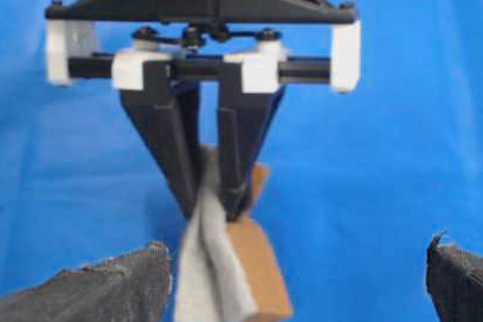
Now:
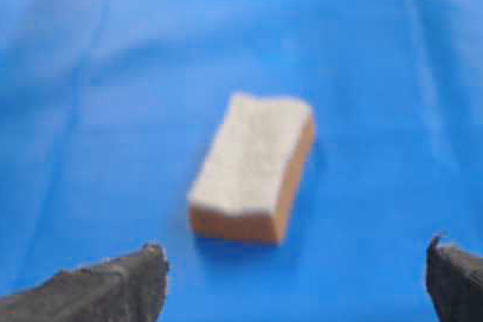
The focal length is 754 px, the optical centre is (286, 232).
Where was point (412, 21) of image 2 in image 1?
[442, 0]
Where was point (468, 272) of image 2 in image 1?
on the gripper
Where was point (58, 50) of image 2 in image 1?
[3, 46]
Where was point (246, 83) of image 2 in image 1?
hidden
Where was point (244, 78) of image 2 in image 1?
hidden
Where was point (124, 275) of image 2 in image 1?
on the gripper
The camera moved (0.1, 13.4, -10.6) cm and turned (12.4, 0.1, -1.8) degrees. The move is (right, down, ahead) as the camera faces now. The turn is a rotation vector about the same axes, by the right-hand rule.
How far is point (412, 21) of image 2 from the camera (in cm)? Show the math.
In image 1: (442, 0)
Lens distortion: small
Without the rotation = (442, 0) rotated by (-12.4, -0.1, 1.8) degrees = (439, 175)
Disparity in y = 175 − 21 = 154 px
Pixels from centre = 175 − 232 = -57 px
Depth = (focal length × move down − pixels from centre × move ahead) / disparity = (754 × 13.4 − (-57) × (-10.6)) / 154 = (10103.6 − 604.2) / 154 = 9499.4 / 154 = 61.7 cm
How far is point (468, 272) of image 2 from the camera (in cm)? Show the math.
In image 1: it moves with the camera, so can't triangulate
Depth ≈ 13.6 cm
